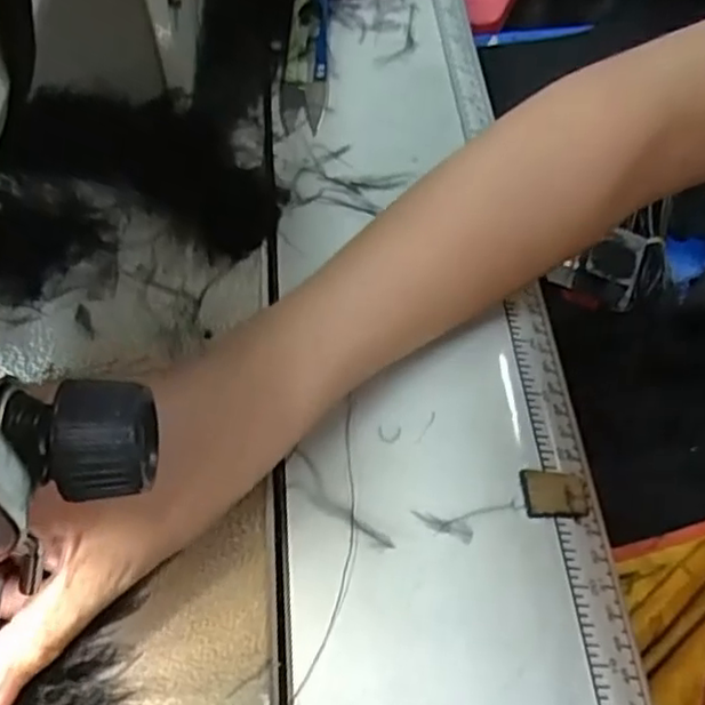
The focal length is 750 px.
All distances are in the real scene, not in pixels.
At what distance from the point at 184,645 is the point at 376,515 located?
76 mm

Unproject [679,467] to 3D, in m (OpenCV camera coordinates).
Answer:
(0.213, 0.076, 0.489)

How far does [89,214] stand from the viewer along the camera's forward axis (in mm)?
332

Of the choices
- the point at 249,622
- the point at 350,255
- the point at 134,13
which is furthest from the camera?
the point at 134,13

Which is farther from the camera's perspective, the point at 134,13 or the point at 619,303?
the point at 619,303

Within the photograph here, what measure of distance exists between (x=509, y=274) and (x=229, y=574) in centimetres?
14.9

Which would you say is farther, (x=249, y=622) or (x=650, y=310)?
(x=650, y=310)

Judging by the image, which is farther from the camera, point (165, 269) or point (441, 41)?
point (441, 41)

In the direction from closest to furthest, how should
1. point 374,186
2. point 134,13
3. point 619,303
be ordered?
point 134,13
point 374,186
point 619,303

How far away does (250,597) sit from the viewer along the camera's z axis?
0.237m

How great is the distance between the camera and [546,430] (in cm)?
28.3

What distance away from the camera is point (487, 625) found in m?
0.232

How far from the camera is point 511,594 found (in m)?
0.239

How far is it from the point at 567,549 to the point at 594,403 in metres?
0.331

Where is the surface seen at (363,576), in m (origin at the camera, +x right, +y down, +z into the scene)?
(0.004, 0.073, 0.240)

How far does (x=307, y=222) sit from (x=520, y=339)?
0.106 meters

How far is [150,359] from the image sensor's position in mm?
289

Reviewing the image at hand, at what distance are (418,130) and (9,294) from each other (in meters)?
0.201

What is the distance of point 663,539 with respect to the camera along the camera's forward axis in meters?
0.427

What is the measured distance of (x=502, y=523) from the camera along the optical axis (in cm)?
25.4

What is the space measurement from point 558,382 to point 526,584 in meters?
0.093

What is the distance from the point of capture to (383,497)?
0.259m

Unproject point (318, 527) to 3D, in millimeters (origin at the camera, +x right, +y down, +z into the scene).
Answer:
(-12, 60, 251)
